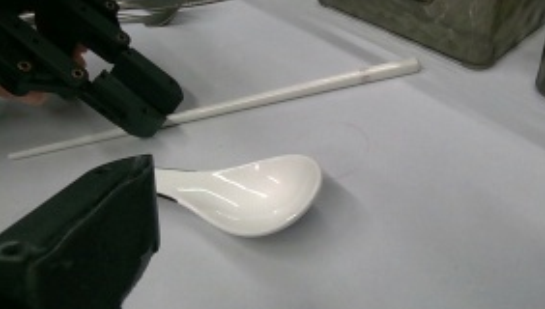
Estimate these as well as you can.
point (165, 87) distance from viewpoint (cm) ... 25
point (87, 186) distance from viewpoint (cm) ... 8
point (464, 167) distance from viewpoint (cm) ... 18
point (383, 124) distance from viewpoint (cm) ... 21
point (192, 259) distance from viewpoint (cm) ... 19
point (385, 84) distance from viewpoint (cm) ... 23
